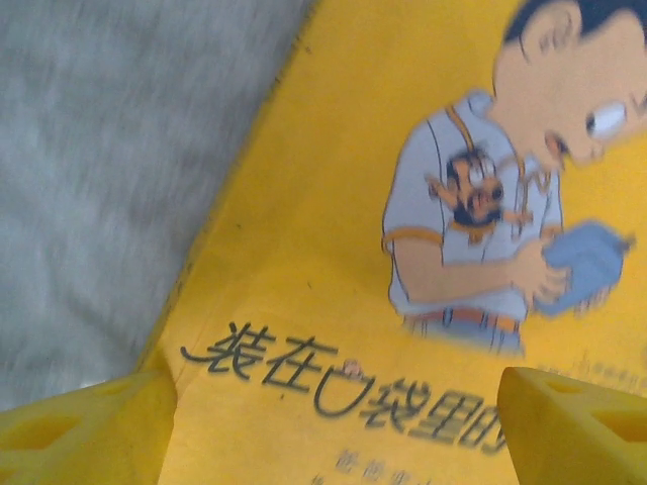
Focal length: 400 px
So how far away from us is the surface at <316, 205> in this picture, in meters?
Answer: Close to 0.088 m.
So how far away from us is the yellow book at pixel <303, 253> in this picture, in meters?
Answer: Close to 0.091 m.
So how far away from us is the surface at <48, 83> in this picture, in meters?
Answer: Close to 0.086 m.
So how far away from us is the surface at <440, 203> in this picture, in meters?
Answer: Close to 0.093 m.
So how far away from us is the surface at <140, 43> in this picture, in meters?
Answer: Close to 0.087 m.
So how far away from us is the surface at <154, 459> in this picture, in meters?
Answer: Close to 0.085 m.
